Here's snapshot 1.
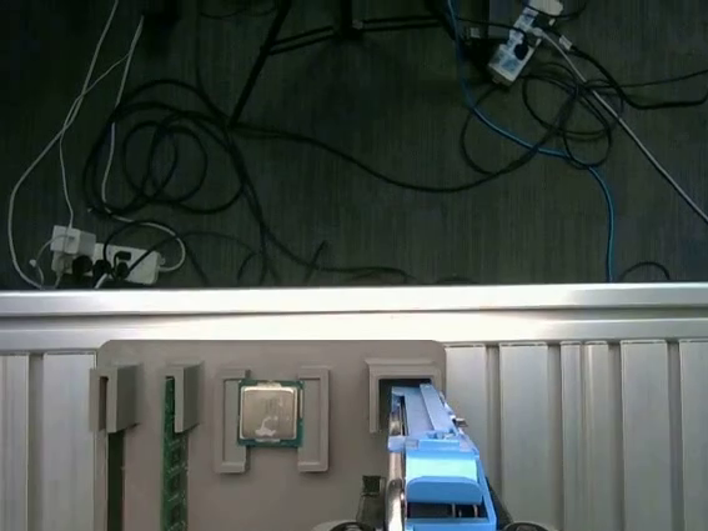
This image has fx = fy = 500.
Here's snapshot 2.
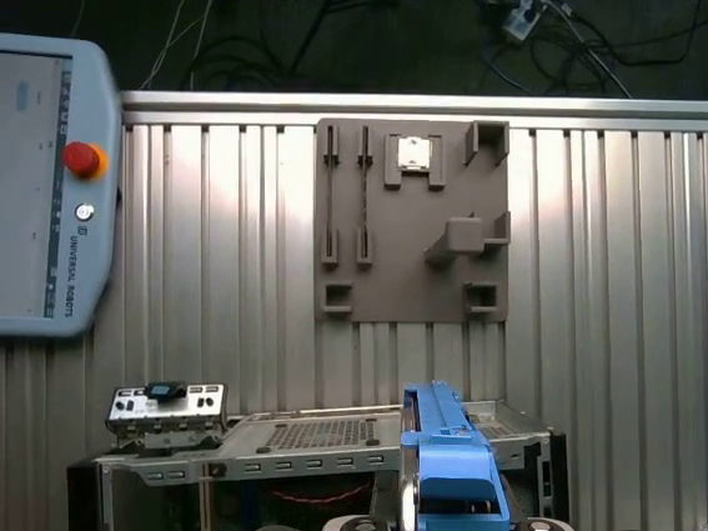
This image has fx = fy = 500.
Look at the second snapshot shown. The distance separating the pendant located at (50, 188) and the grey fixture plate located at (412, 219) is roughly 36.2 centimetres.
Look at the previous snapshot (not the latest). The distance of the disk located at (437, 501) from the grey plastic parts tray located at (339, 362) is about 18.4 centimetres.
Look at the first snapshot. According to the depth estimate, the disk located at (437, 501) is 11.8 centimetres from the camera.
